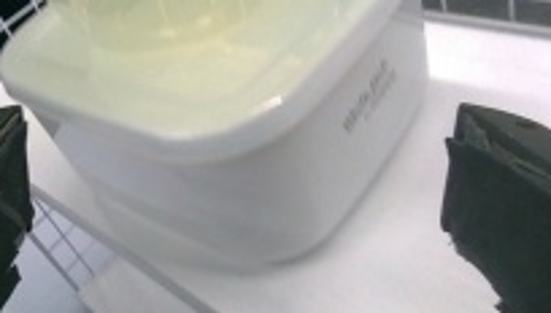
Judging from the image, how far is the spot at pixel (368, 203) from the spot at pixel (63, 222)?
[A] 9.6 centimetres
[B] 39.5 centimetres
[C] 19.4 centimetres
[B]

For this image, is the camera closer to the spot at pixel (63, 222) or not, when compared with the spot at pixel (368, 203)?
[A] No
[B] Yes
[A]

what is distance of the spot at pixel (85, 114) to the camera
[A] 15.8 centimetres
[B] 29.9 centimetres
[A]

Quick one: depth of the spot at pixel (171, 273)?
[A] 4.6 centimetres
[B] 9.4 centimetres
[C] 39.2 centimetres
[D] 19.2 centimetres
[D]

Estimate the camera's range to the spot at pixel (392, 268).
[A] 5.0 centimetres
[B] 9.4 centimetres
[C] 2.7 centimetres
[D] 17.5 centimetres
[D]

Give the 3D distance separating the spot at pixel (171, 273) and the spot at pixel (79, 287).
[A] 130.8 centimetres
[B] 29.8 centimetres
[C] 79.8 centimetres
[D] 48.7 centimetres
[B]

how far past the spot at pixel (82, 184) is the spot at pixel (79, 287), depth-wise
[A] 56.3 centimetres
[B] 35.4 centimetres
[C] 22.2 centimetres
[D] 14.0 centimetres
[C]

